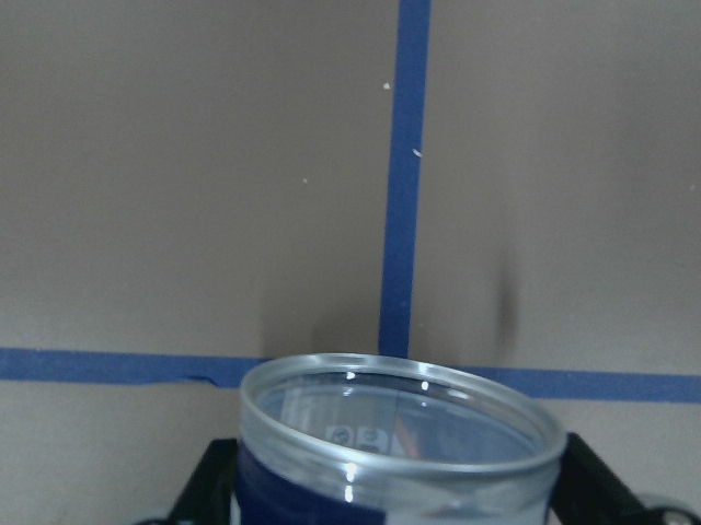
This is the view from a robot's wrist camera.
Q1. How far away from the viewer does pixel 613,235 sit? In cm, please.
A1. Around 17.3 centimeters

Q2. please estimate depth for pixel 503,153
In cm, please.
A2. Around 16.8 centimeters

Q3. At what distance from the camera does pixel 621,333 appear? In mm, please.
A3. Around 175 millimeters

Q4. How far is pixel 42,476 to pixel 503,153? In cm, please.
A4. Around 17.8 centimeters

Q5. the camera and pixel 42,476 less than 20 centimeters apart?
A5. Yes

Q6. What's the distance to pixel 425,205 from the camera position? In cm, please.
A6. Around 16.6 centimeters

